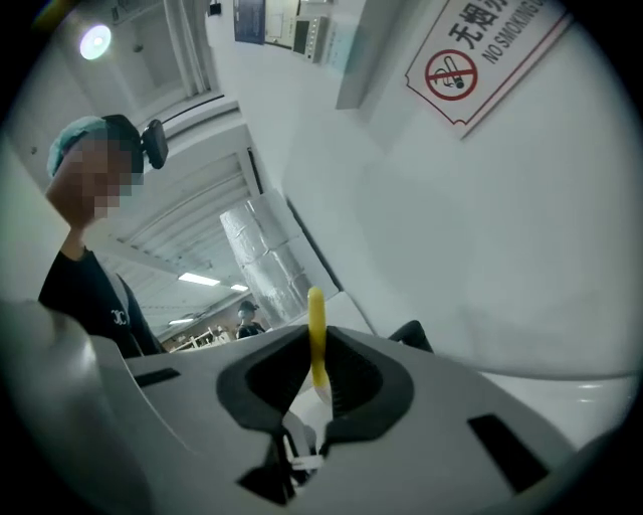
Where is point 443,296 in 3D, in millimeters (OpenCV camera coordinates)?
(227, 78, 234)

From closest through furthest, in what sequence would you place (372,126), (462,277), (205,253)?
(462,277) < (372,126) < (205,253)

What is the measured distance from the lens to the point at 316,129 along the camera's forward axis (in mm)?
333

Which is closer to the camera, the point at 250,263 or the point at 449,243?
the point at 449,243

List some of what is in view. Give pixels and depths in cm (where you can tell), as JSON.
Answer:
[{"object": "thin brush", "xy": [315, 336], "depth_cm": 10.0}, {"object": "no-smoking sign", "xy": [472, 59]}]

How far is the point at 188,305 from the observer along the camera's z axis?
3768mm

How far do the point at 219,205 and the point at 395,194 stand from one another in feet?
7.639

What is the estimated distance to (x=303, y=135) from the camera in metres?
0.393

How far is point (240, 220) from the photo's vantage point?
2.444 ft

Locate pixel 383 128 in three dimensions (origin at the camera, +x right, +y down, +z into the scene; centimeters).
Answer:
(10.0, -20.6, 19.5)

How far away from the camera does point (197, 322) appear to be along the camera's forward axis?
5038 millimetres

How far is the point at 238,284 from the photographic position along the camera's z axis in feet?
15.714

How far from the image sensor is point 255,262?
0.696 meters

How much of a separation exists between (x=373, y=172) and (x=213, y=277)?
14.096ft

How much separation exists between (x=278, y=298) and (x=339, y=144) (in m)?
0.625

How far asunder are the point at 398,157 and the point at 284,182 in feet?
2.243

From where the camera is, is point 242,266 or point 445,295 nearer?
point 445,295

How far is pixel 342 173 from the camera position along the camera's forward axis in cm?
34.5
